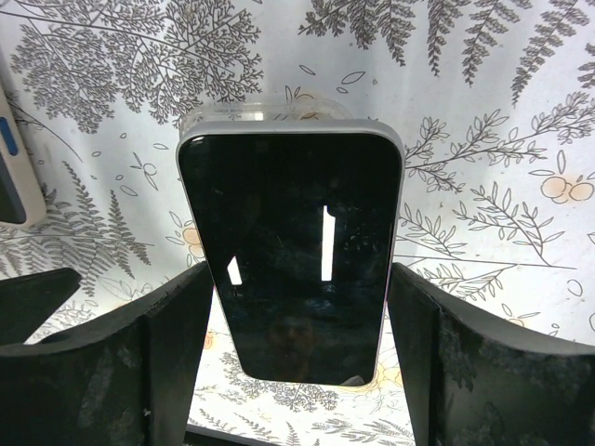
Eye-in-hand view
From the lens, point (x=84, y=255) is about 225 millimetres away.
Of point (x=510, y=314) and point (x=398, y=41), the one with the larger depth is point (x=510, y=314).
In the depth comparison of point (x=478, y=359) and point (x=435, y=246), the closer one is point (x=478, y=359).
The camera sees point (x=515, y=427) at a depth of 63 millimetres.
